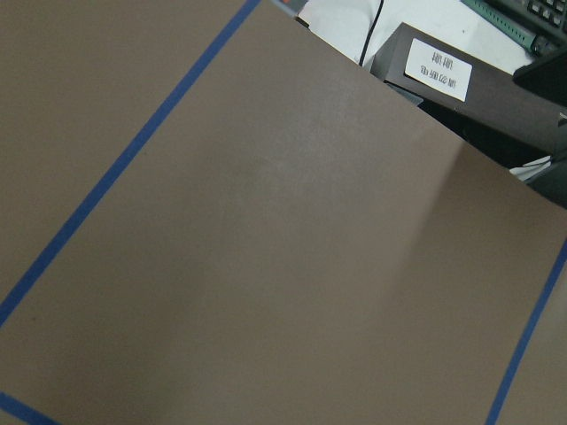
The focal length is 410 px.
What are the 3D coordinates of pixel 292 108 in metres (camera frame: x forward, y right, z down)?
(0.380, 0.008, -0.095)

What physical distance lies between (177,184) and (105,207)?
59 mm

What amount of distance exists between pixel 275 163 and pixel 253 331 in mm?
146

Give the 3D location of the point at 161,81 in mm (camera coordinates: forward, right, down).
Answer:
(356, -107, -113)

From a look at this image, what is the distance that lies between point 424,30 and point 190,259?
0.451 metres

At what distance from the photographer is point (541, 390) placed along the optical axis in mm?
390

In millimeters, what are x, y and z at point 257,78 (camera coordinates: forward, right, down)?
(377, -25, -122)

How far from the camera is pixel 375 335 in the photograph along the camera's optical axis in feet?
1.186

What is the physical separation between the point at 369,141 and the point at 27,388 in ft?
1.134

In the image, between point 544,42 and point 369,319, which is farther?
point 544,42

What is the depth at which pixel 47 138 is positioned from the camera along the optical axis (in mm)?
327

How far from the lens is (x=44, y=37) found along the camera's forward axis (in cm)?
33.9

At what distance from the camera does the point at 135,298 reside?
0.322 m

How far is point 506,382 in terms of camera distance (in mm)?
383

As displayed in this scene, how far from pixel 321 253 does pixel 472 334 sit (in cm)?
16.4

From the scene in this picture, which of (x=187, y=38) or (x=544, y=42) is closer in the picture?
(x=187, y=38)

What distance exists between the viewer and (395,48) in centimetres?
45.9

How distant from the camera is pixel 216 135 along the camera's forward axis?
0.359 m

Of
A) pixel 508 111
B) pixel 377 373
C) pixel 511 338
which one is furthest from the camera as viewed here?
pixel 508 111

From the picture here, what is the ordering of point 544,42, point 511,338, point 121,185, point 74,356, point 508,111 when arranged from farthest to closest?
point 544,42
point 508,111
point 511,338
point 121,185
point 74,356

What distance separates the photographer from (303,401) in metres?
0.338

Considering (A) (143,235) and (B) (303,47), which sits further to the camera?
(B) (303,47)

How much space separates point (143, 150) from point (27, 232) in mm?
108
